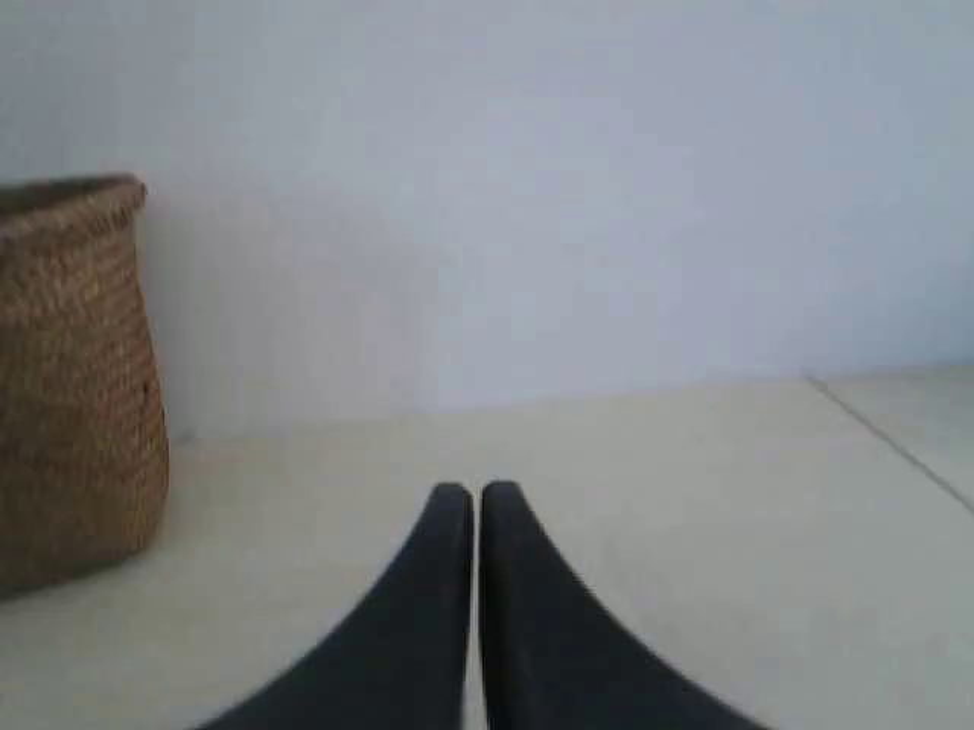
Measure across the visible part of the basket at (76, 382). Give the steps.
True size ≈ 30.1 cm
Edge pixels: (85, 178), (85, 574)
Size in the image = 574 - 178 = 396 px
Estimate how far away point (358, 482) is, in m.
0.629
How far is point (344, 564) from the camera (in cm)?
52.0
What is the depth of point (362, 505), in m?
0.592
